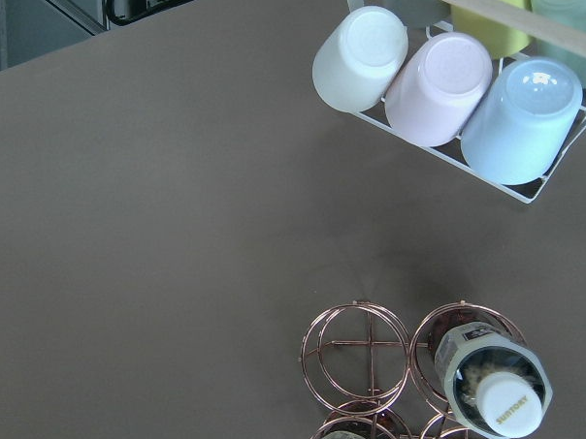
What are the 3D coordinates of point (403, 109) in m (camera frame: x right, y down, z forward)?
(0.081, -0.081, 0.333)

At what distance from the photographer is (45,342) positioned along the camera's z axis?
57.9cm

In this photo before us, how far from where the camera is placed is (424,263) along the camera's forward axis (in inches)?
18.07

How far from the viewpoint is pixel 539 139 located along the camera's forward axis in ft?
0.955

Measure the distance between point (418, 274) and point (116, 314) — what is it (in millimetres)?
362

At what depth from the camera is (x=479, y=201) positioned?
1.481ft

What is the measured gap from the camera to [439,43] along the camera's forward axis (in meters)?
0.305

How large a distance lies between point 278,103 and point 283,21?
0.341ft

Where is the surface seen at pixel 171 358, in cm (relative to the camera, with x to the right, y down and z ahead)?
(-14.2, 16.2, 52.6)

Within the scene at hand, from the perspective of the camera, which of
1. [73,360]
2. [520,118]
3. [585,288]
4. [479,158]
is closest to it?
[520,118]

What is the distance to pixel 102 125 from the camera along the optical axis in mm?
606

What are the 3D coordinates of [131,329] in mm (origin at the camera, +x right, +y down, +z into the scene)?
(-195, 134, 546)

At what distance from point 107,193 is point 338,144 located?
12.09 inches

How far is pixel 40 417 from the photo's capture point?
56.4cm

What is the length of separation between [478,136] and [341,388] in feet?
0.929

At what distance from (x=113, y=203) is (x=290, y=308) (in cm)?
27.2

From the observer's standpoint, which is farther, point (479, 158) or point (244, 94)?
point (244, 94)

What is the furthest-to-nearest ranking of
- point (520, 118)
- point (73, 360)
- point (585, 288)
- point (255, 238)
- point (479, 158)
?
1. point (73, 360)
2. point (255, 238)
3. point (585, 288)
4. point (479, 158)
5. point (520, 118)

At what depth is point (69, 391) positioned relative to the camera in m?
0.558

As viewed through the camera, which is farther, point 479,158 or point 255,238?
point 255,238

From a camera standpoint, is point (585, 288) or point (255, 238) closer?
point (585, 288)

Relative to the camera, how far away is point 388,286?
18.35 inches

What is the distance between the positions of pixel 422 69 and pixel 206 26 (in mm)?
369
